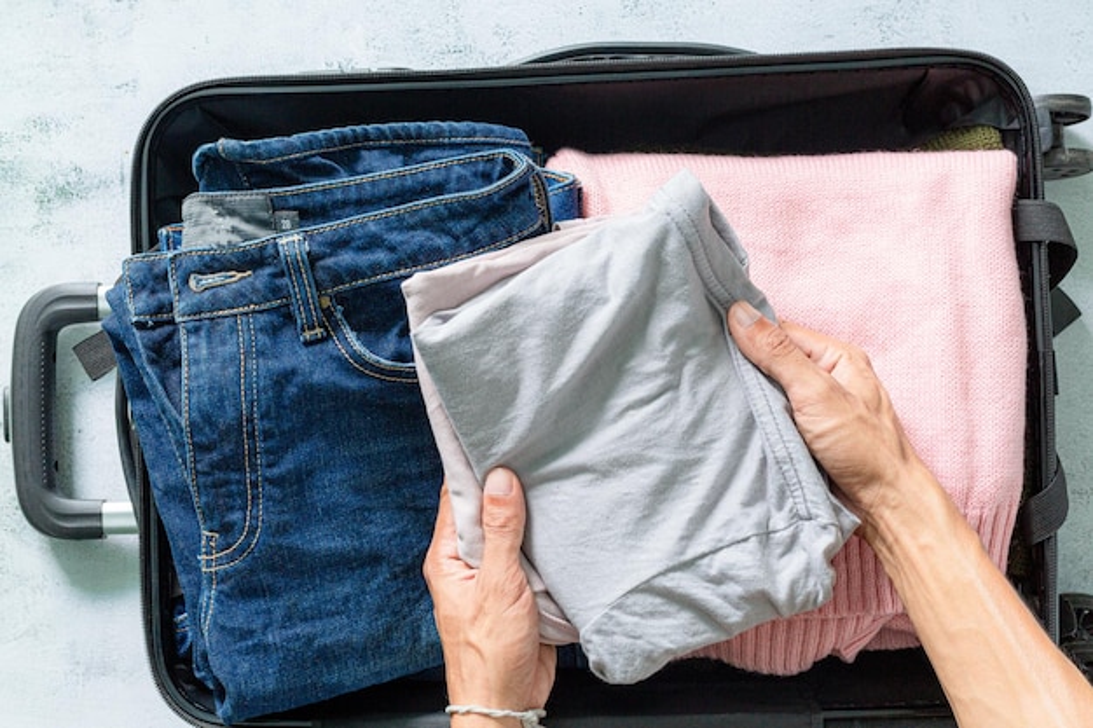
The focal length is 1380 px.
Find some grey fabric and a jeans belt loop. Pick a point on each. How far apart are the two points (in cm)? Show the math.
Grey fabric: pixel (631, 432), depth ≈ 69.0 cm
Jeans belt loop: pixel (302, 288), depth ≈ 71.2 cm
Offset in the image plane ≈ 18.3 cm
Depth offset = 71.2 − 69.0 = 2.2 cm
Total distance = √(offset in the image plane² + depth offset²) = √(18.3² + 2.2²) = 18.4 cm
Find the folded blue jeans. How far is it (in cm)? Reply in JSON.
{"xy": [302, 433], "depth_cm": 72.3}
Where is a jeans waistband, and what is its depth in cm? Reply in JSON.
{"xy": [339, 254], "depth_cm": 71.5}
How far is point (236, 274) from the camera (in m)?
0.71
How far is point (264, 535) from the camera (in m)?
0.73
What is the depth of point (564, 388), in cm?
68.4
